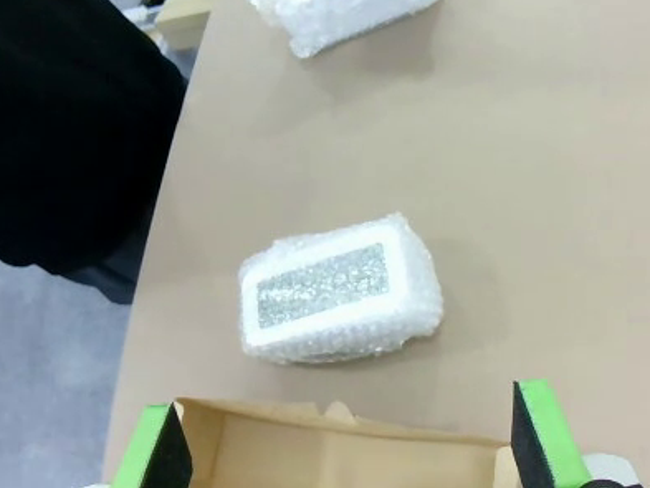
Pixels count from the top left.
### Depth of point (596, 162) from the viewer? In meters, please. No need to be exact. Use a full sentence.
The photo places point (596, 162) at a depth of 0.48 meters.

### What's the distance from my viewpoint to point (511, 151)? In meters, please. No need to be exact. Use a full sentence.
The distance between the lens and point (511, 151) is 0.50 meters.

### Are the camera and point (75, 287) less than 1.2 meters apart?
No

